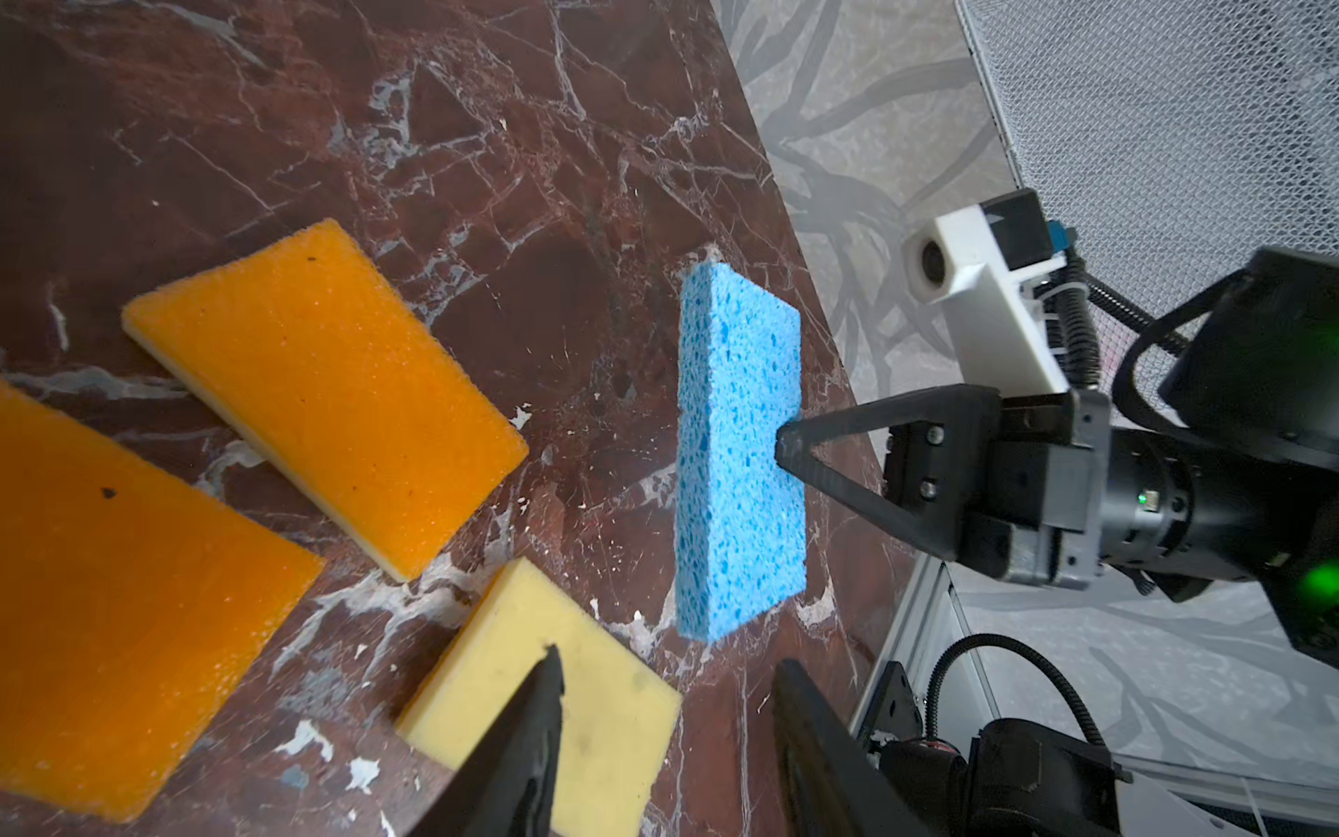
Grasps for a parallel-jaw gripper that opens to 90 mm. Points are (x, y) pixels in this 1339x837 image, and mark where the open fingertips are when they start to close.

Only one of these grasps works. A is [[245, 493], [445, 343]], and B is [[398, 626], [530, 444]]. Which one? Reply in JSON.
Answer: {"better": "A", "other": "slips"}

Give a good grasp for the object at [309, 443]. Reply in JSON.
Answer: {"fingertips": [[188, 444], [423, 319]]}

